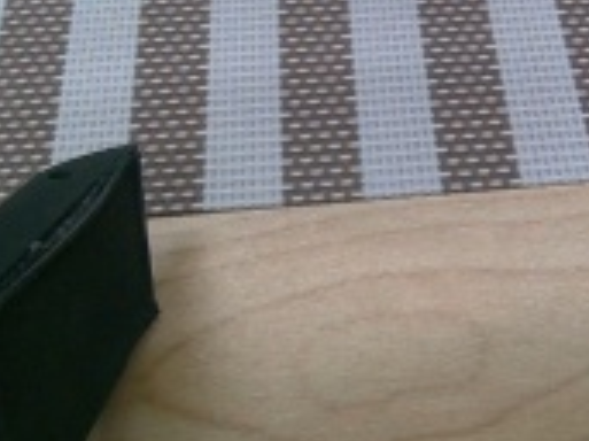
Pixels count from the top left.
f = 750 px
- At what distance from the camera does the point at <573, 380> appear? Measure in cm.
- Estimated at 9.3 centimetres.
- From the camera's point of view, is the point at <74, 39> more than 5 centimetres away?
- yes
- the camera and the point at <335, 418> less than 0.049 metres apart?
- no
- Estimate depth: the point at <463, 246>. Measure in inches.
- 4.0 inches, roughly.
